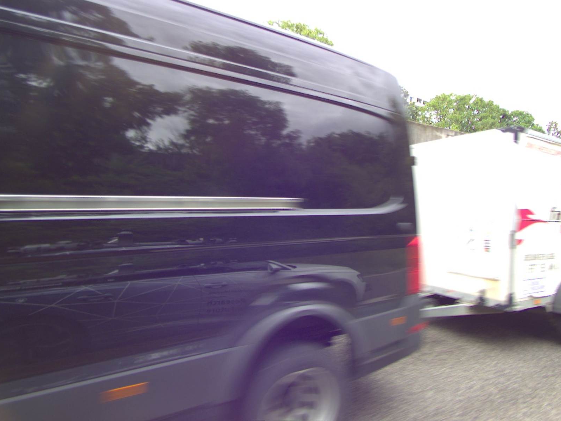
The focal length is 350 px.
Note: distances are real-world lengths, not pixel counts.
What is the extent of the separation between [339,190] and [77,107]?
1477 millimetres

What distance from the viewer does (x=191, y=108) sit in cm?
181

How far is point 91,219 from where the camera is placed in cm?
150

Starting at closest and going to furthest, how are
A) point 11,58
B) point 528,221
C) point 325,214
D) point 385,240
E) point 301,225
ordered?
1. point 11,58
2. point 301,225
3. point 325,214
4. point 385,240
5. point 528,221

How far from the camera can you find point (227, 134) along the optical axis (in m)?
1.86

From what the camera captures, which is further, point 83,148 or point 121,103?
point 121,103

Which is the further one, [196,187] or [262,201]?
[262,201]

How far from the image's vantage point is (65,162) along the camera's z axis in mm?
1482

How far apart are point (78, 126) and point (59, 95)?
0.18 metres

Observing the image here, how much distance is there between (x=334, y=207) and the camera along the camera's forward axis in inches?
85.7

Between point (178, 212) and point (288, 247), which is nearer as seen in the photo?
point (178, 212)

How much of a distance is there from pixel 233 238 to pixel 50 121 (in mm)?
927

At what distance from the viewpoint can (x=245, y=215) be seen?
6.10 feet

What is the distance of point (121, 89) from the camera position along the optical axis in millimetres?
1689

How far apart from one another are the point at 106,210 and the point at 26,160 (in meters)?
0.34

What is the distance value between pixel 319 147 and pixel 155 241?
3.41 ft

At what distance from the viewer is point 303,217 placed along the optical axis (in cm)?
203

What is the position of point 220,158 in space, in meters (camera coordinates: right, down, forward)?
(-0.31, -0.25, 1.75)

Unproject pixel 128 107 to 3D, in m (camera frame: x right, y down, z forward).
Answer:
(-0.69, -0.45, 1.59)

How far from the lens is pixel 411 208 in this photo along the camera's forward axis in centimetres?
247

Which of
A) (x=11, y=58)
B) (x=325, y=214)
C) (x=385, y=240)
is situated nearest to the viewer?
(x=11, y=58)

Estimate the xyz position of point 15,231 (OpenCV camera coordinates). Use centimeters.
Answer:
(-102, 8, 135)

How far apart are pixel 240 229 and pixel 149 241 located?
1.48ft
